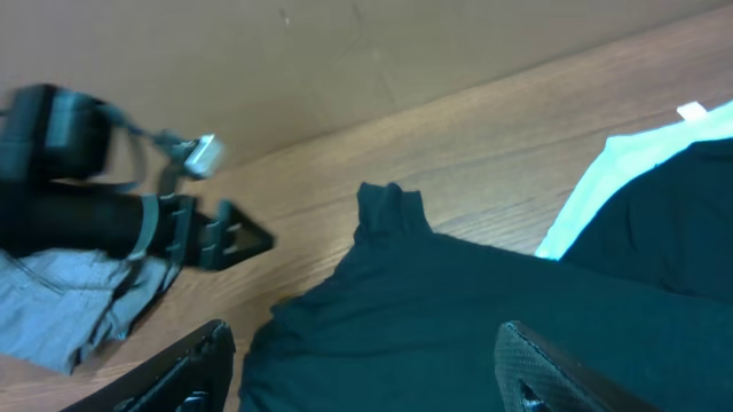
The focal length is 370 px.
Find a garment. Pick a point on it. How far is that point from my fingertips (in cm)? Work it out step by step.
Where the fingertips would meet: pixel (362, 340), depth ≈ 9.5 cm
Garment: pixel (378, 343), depth ≈ 50.0 cm
Ahead = object depth - fingertip depth = 50.0 - 9.5 = 40.5 cm
Right of the fingertips ≈ 2.1 cm
Down from the fingertips ≈ 15.3 cm
Total distance = √(ahead² + right² + down²) = √(40.5² + 2.1² + 15.3²) = 43.3 cm
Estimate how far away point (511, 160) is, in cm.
57.1
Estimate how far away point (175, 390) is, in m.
0.07
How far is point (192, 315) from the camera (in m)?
0.63
